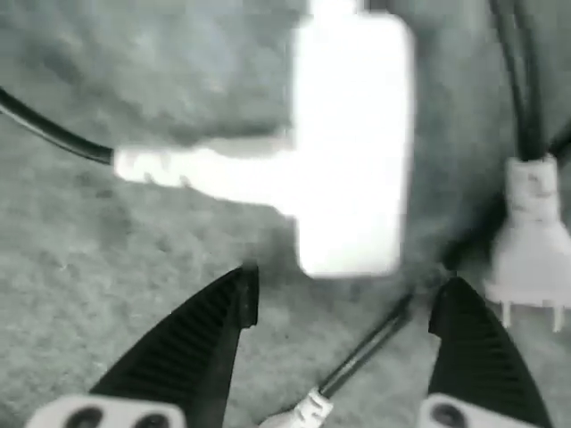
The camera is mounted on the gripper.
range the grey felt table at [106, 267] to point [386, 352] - 9.1 cm
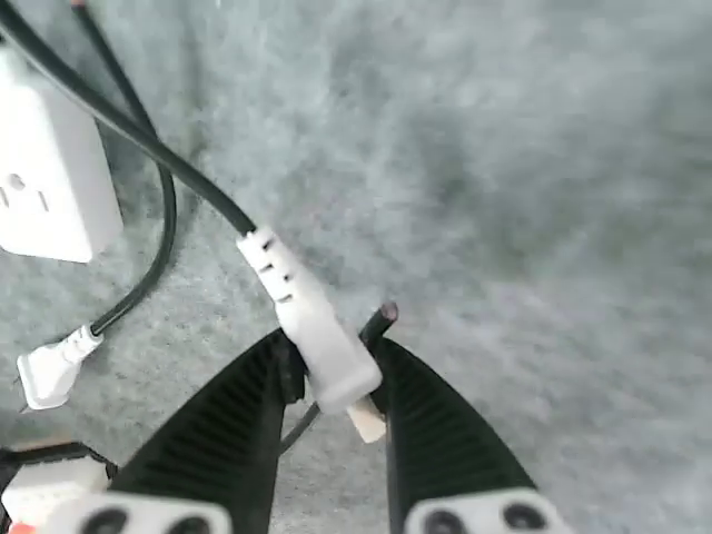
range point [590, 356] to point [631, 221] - 5.1 cm
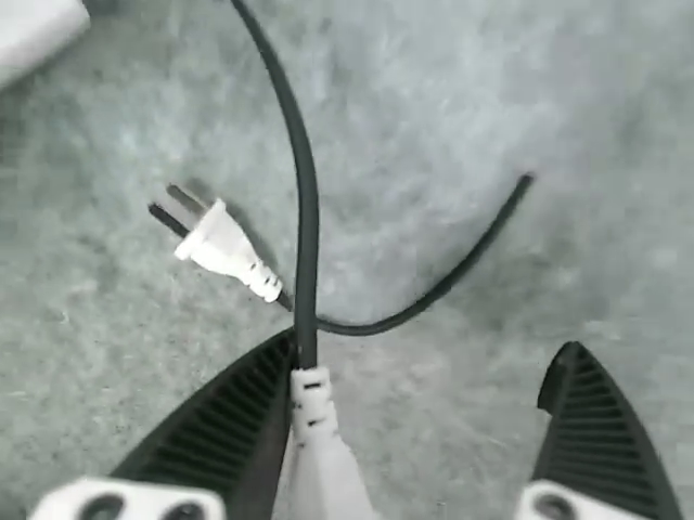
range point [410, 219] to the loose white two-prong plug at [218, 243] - 7.0 cm
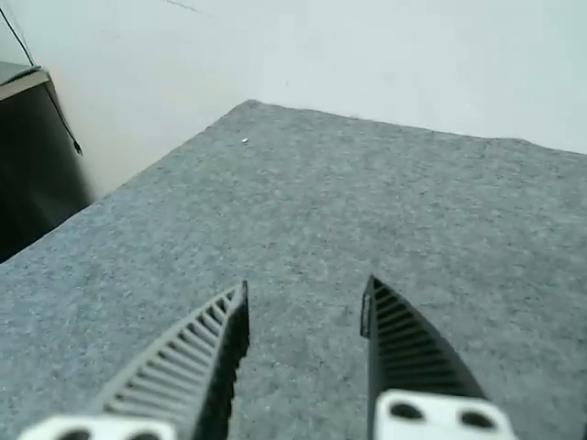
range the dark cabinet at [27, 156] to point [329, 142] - 77.5 cm
